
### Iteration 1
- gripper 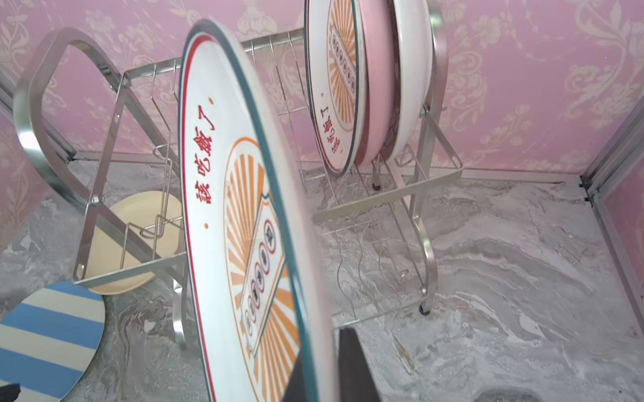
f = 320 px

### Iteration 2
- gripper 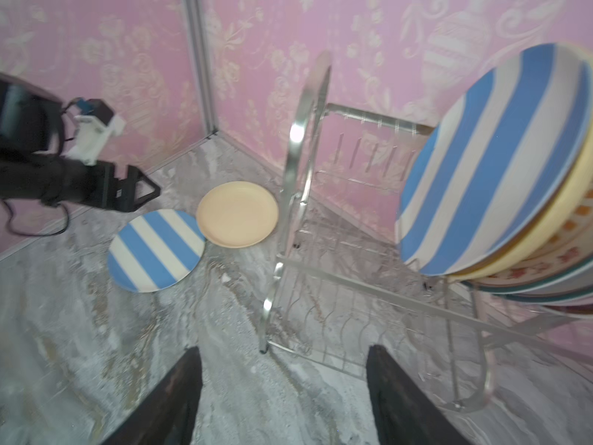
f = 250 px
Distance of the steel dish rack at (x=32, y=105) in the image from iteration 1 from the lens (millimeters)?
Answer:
239mm
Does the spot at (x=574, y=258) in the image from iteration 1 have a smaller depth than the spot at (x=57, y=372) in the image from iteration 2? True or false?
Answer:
False

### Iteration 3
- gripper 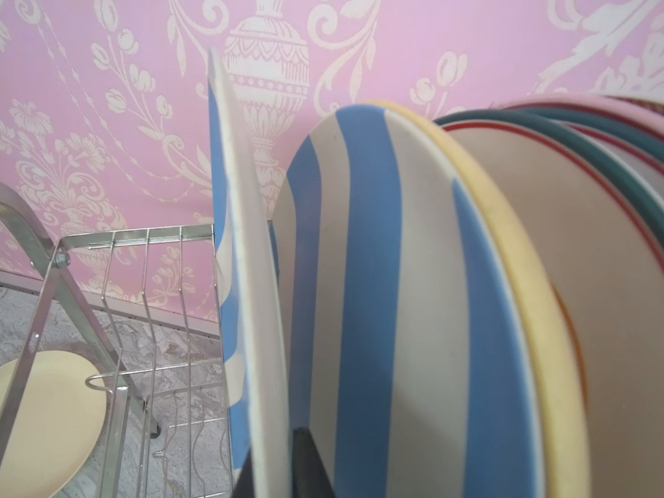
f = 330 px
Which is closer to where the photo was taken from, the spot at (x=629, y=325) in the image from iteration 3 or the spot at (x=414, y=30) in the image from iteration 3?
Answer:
The spot at (x=629, y=325) in the image from iteration 3
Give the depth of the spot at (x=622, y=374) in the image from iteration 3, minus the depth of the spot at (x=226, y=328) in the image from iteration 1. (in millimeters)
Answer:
-85mm
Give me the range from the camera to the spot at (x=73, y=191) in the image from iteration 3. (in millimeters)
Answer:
408mm
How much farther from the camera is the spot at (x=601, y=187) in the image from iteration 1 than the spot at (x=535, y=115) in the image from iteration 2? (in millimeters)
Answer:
411mm
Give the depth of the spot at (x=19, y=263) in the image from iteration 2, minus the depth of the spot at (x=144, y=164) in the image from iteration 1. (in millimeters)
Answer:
-276mm
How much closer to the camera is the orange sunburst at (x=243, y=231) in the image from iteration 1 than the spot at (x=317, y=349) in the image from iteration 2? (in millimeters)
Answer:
323mm
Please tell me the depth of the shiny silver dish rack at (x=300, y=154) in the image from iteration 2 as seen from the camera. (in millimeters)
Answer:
223mm
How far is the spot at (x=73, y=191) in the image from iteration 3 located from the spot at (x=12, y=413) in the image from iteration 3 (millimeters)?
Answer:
363mm
